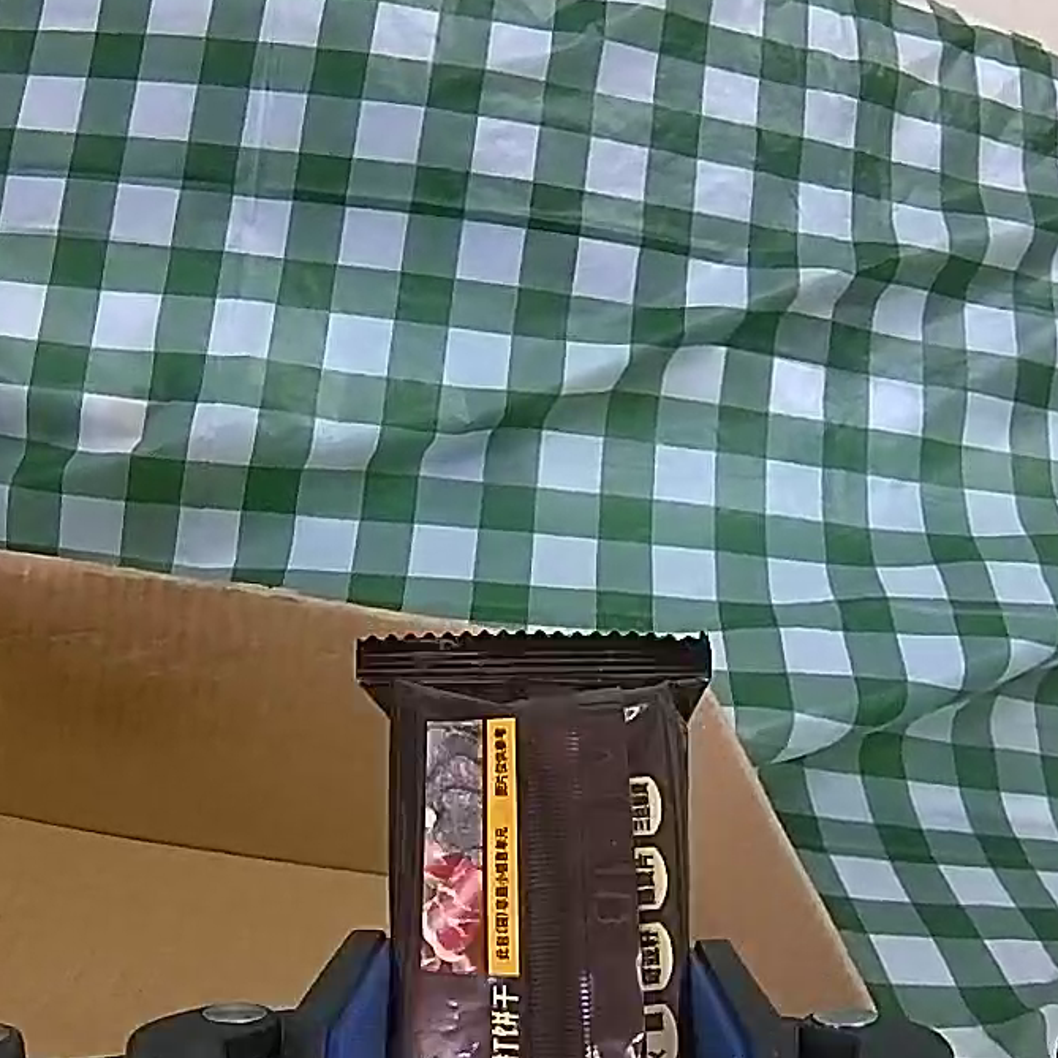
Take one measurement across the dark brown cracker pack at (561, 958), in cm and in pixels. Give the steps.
Physical size ≈ 3.3 cm
Endpoints: (394, 960), (687, 957)
Size in the image = √((687 - 394)² + (960 - 957)²) = 293 px
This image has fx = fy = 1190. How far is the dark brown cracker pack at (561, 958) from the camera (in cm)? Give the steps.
Distance = focal length · physical size / size in the image = 1190 · 3.3 / 293 = 13.4 cm
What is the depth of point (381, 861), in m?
0.419
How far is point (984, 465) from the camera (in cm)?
64.4
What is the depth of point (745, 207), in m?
0.607
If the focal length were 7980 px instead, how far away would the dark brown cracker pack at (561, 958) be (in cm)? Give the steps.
Distance = focal length · physical size / size in the image = 7980 · 3.3 / 293 = 89.9 cm
